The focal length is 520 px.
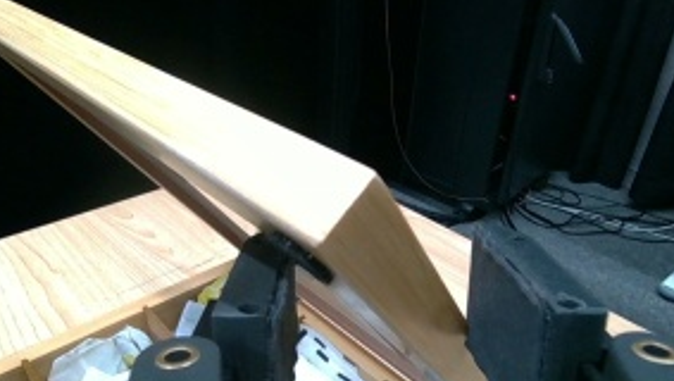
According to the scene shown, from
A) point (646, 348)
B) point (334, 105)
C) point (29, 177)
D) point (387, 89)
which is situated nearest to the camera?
point (646, 348)

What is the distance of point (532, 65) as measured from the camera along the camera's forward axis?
5.090ft

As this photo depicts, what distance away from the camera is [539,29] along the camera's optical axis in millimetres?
1502

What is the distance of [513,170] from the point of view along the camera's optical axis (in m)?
1.75

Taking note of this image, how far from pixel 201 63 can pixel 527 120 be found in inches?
40.42

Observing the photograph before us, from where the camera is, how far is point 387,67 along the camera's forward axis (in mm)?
1658

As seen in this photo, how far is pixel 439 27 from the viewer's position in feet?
5.26

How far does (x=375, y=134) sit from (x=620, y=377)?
1.71 metres

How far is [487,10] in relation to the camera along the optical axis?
1.51 m

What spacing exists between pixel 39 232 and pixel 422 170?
1.45 meters

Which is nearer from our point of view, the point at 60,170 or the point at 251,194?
the point at 251,194

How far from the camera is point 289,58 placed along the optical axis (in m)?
1.43

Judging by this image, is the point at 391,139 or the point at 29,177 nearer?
the point at 29,177

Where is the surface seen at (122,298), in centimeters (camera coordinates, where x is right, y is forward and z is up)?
(-18.0, 43.0, -9.1)

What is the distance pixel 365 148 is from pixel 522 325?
5.542ft

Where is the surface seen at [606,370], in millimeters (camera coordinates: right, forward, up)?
(36, 67, -24)

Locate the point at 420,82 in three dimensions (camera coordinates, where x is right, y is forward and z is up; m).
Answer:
(0.271, 1.704, 0.348)

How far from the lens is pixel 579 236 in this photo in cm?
182.3

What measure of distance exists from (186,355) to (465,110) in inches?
65.96

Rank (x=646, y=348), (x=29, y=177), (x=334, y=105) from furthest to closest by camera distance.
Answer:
(x=334, y=105), (x=29, y=177), (x=646, y=348)

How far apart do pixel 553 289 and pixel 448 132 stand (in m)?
1.69

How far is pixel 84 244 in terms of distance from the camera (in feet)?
1.64

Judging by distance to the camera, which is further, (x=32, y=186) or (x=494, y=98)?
(x=494, y=98)
